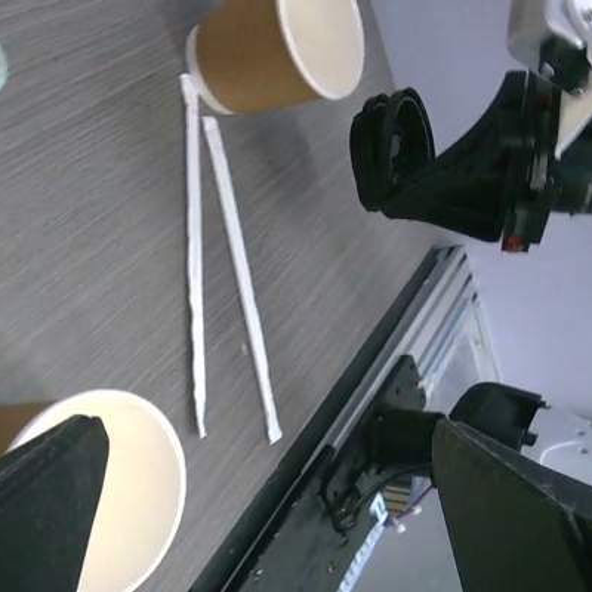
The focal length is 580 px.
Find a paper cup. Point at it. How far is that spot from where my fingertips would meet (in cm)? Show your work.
Where the fingertips would meet: at (268, 429), depth ≈ 14.9 cm
Paper cup: at (261, 55), depth ≈ 34.1 cm
Forward = object depth - fingertip depth = 34.1 - 14.9 = 19.2 cm
Right of the fingertips ≈ -0.8 cm
Down from the fingertips ≈ -19.7 cm
Total distance = √(forward² + right² + down²) = √(19.2² + (-0.8)² + (-19.7)²) = 27.5 cm
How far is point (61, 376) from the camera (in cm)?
31.7
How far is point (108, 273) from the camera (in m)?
0.340
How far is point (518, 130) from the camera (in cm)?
30.8
